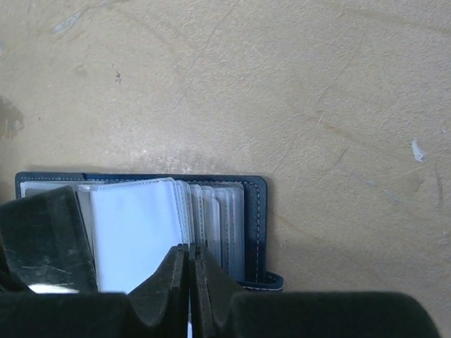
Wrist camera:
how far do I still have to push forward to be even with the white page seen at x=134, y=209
1.3 in
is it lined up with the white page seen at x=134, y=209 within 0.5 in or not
no
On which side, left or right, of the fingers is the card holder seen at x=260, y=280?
right
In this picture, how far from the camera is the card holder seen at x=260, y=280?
6.2 in
